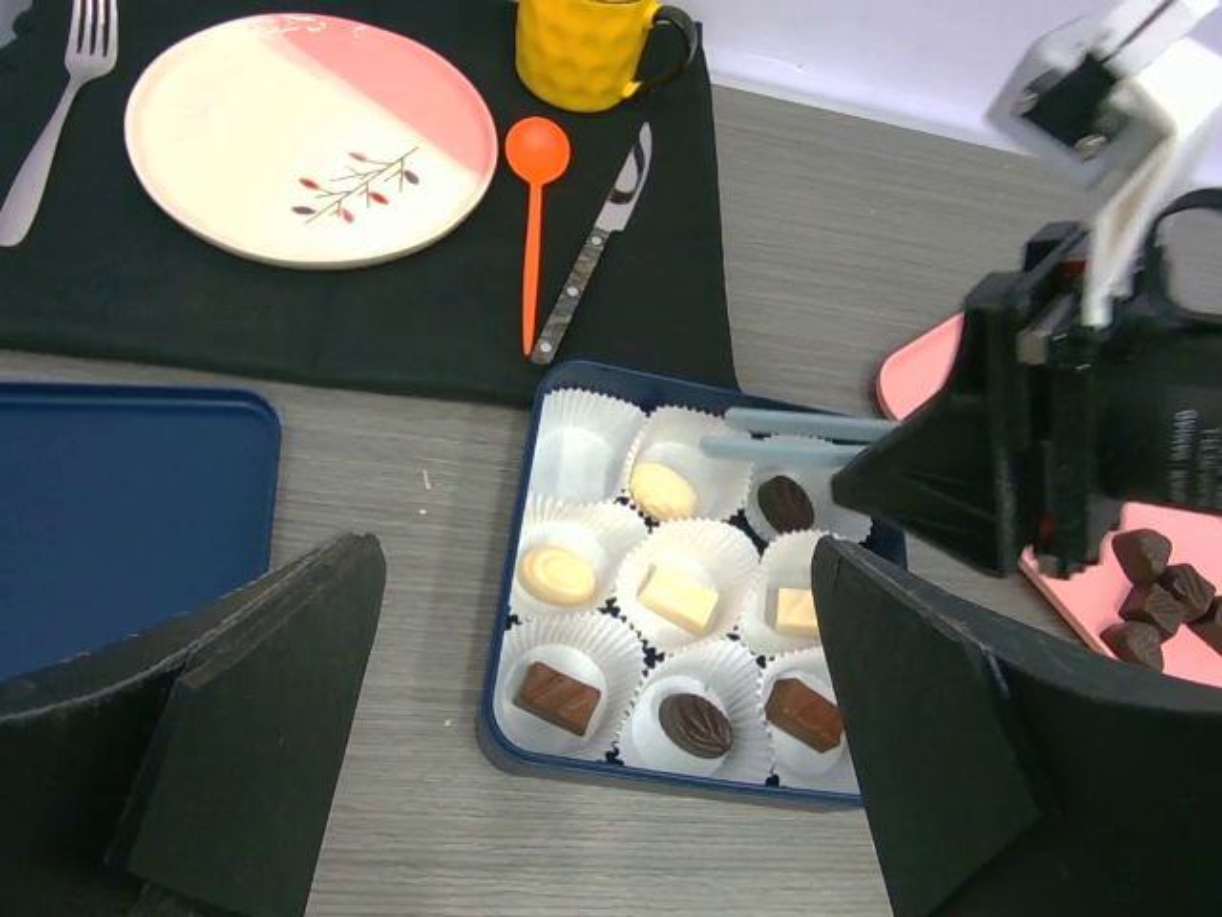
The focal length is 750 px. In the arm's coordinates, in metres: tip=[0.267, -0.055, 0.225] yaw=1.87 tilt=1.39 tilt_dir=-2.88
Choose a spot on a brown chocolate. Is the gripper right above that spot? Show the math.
Brown chocolate: at (799, 711)
Going straight down, the gripper lands at: (505, 728)
Gap right in the picture ≈ 0.134 m
Gap up in the picture ≈ 0.011 m
Picture right, in the arm's axes = (cos(yaw), sin(yaw)) = (cos(1.87), sin(1.87)) = (-0.295, 0.956)
Picture up, in the arm's axes = (-sin(yaw), cos(yaw)) = (-0.956, -0.295)
Move = gap right × picture right + gap up × picture up = 0.134 × (-0.295, 0.956) + 0.011 × (-0.956, -0.295) = (-0.050, 0.125) m
Goal = tip + move = (0.267, -0.055) + (-0.050, 0.125) = (0.217, 0.070) m
Length of the move = √((-0.050)² + 0.125²) = 0.135 m
Lined up (within 0.02 m)? 0.135 ≥ 0.02, so no
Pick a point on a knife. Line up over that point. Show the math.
Knife: at (625, 191)
Going straight down, the gripper lands at: (505, 728)
Gap right in the picture ≈ 0.056 m
Gap up in the picture ≈ 0.334 m
Picture right, in the arm's axes = (cos(yaw), sin(yaw)) = (cos(1.87), sin(1.87)) = (-0.295, 0.956)
Picture up, in the arm's axes = (-sin(yaw), cos(yaw)) = (-0.956, -0.295)
Move = gap right × picture right + gap up × picture up = 0.056 × (-0.295, 0.956) + 0.334 × (-0.956, -0.295) = (-0.336, -0.045) m
Goal = tip + move = (0.267, -0.055) + (-0.336, -0.045) = (-0.069, -0.100) m
Length of the move = √((-0.336)² + (-0.045)²) = 0.339 m
Already lined up (within 0.02 m)? 0.339 ≥ 0.02, so no
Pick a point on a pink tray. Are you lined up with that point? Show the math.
Pink tray: at (913, 373)
Going straight down, the gripper lands at: (505, 728)
Gap right in the picture ≈ 0.243 m
Gap up in the picture ≈ 0.222 m
Picture right, in the arm's axes = (cos(yaw), sin(yaw)) = (cos(1.87), sin(1.87)) = (-0.295, 0.956)
Picture up, in the arm's axes = (-sin(yaw), cos(yaw)) = (-0.956, -0.295)
Move = gap right × picture right + gap up × picture up = 0.243 × (-0.295, 0.956) + 0.222 × (-0.956, -0.295) = (-0.284, 0.167) m
Goal = tip + move = (0.267, -0.055) + (-0.284, 0.167) = (-0.017, 0.112) m
Length of the move = √((-0.284)² + 0.167²) = 0.329 m
Lined up (within 0.02 m)? 0.329 ≥ 0.02, so no
